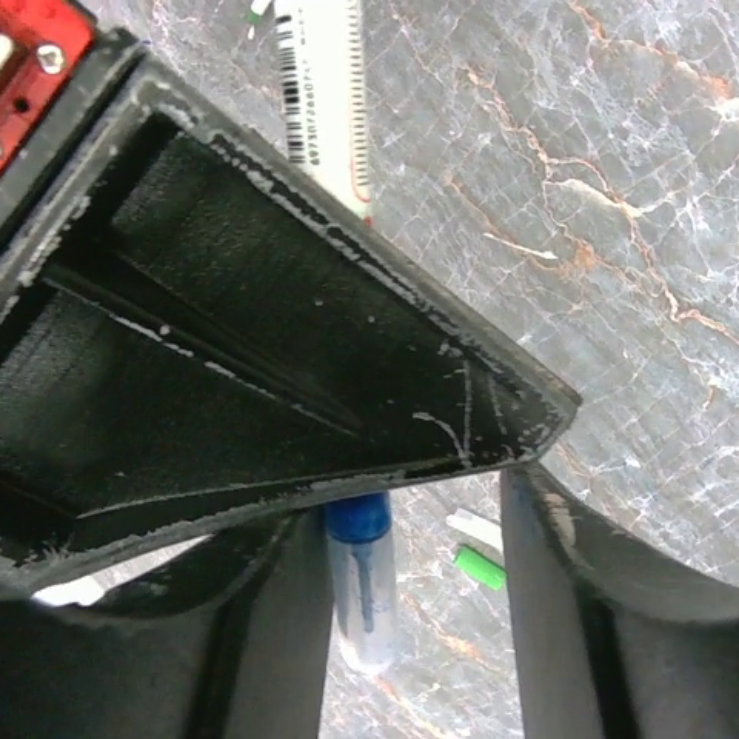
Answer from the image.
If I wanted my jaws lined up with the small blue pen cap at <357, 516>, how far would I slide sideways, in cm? Best guess: 1.1 cm to the left.
